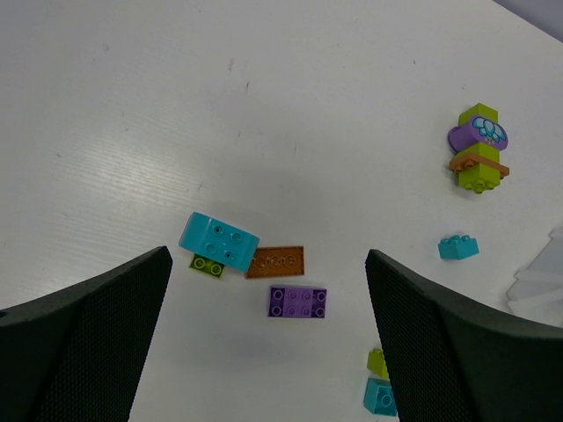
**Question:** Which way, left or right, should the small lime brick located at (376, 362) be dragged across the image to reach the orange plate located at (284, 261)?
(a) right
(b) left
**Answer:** b

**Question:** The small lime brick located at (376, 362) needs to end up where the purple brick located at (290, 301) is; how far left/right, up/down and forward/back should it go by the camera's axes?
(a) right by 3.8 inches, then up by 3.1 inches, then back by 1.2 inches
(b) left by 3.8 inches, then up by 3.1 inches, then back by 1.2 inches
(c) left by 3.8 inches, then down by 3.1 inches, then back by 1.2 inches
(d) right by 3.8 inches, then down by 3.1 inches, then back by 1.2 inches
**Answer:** b

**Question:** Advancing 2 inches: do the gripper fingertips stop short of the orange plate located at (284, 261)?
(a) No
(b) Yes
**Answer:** b

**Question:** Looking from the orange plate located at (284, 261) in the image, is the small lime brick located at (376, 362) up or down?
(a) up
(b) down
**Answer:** b

